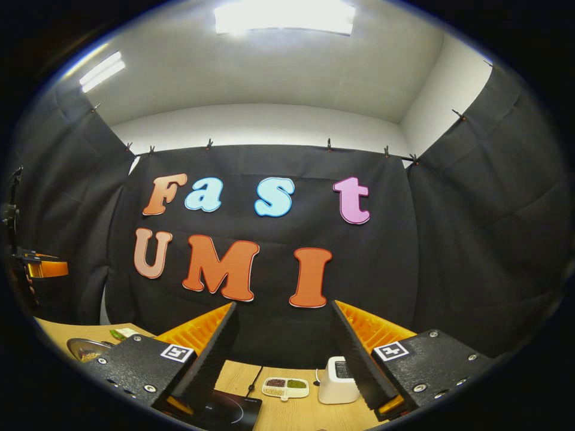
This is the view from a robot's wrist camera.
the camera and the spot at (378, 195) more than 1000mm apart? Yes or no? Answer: no
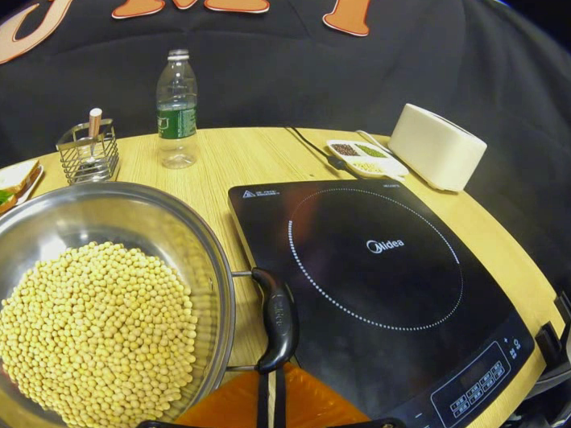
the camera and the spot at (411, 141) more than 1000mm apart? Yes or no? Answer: no
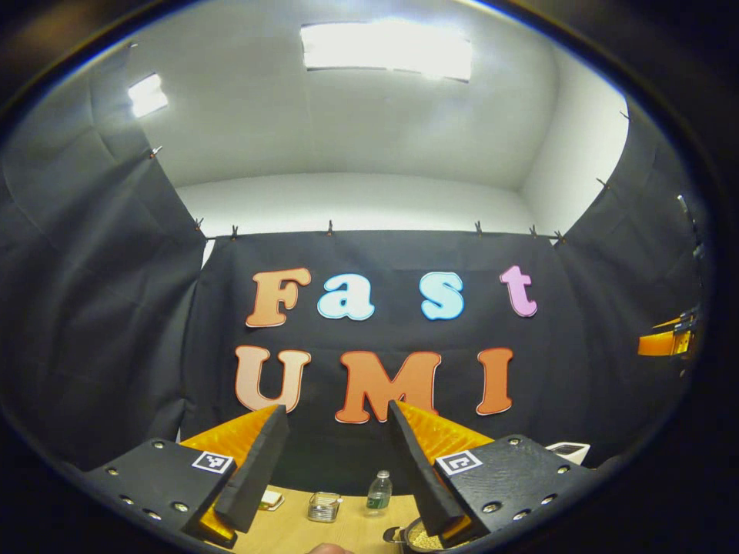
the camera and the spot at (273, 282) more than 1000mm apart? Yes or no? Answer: no
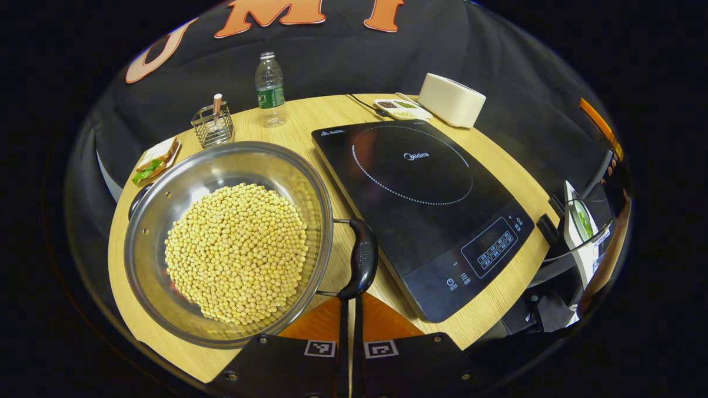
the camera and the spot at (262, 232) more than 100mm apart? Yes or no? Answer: yes
